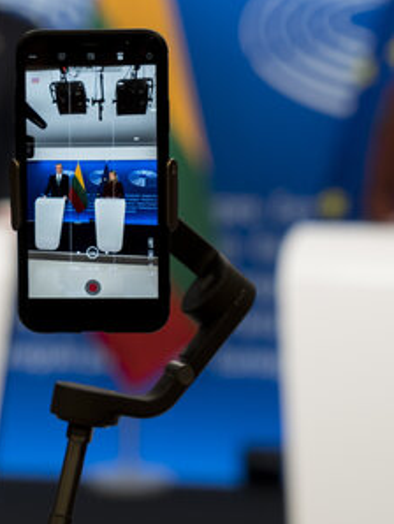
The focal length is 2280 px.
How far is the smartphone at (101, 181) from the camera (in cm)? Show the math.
Edges: (92, 29), (90, 331)
Physical span parallel to the image plane ≈ 14.0 cm
Span in the image = √((92 - 90)² + (331 - 29)²) = 302 px
Depth = focal length · physical span / span in the image = 2280 · 14.0 / 302 = 105.7 cm
